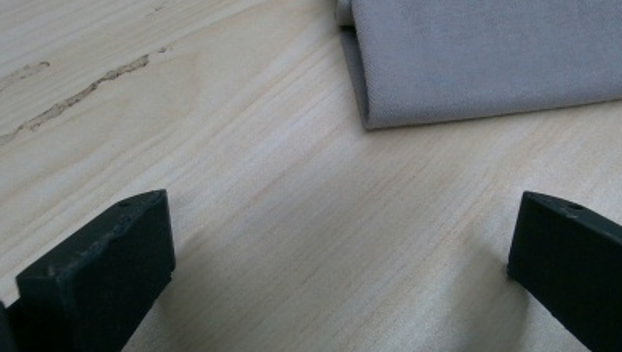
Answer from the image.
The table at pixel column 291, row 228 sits 10.7 centimetres from the camera.
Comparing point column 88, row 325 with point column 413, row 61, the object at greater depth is point column 413, row 61.
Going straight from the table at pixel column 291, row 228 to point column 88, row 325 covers 6.0 centimetres.
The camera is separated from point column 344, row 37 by 14.1 centimetres.
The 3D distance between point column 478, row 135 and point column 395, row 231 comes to 4.8 centimetres.
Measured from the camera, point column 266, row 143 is 12.0 centimetres away.
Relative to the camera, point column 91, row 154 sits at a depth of 11.8 centimetres.
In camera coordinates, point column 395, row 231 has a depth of 10.6 centimetres.
